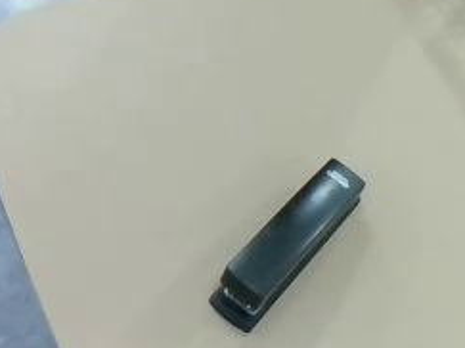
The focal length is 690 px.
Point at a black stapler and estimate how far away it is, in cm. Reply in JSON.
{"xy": [287, 245], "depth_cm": 39.3}
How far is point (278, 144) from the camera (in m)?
0.475
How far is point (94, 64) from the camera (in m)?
0.471
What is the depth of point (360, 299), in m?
0.448
